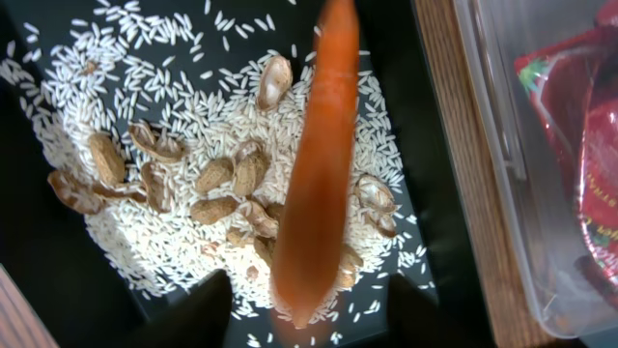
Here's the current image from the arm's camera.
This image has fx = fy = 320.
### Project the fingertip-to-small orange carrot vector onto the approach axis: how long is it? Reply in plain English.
Ignoring sideways offset, the small orange carrot is ahead of the fingertips along the tool axis by 7.5 cm.

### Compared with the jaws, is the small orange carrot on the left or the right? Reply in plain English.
Relative to my fingers, the small orange carrot is on my right.

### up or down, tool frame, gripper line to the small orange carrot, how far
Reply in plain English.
For the arm to point straight at the small orange carrot, its up/down shift in the gripper's own frame is 4.3 cm up.

